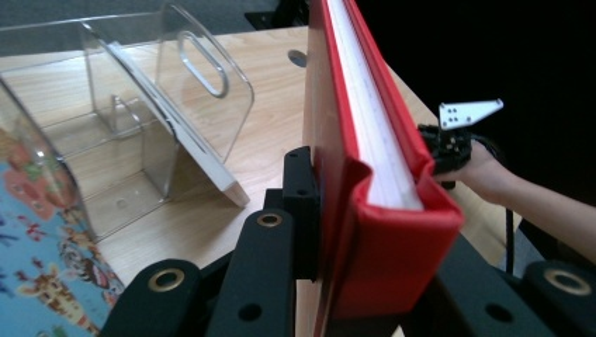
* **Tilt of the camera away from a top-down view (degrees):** 41
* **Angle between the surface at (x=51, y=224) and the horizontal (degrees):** 69
